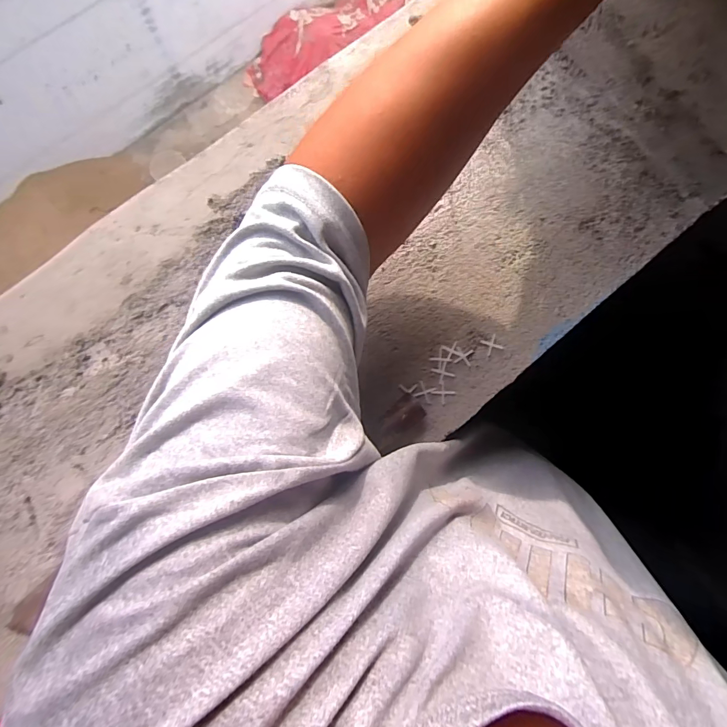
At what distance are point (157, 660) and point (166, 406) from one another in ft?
0.366

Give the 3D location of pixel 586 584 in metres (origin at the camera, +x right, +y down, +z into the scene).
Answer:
(0.164, 0.163, 0.297)

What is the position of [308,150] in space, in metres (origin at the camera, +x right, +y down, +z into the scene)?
(-0.034, -0.133, 0.252)

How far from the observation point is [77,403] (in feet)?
1.206

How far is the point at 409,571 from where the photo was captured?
0.241 meters

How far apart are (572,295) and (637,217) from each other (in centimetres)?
10.8

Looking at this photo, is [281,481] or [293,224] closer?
[281,481]

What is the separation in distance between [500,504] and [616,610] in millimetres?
117

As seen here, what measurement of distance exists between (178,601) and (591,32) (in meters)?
0.564

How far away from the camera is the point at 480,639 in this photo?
8.27 inches

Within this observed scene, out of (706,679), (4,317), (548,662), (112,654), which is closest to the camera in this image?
(112,654)

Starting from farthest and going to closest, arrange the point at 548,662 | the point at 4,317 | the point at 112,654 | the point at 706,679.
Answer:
the point at 4,317, the point at 706,679, the point at 548,662, the point at 112,654

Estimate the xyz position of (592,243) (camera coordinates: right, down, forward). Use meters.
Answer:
(0.227, -0.119, 0.401)

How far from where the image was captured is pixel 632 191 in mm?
410

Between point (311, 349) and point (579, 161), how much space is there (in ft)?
1.211

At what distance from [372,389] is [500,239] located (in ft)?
0.644

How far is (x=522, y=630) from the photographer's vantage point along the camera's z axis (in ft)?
0.716

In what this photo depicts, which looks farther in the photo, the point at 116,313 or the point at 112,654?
the point at 116,313

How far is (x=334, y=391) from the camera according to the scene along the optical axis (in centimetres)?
23.3

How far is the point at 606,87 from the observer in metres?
0.419

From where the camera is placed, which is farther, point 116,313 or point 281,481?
point 116,313

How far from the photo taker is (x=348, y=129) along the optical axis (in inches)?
9.41

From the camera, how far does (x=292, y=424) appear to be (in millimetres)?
206
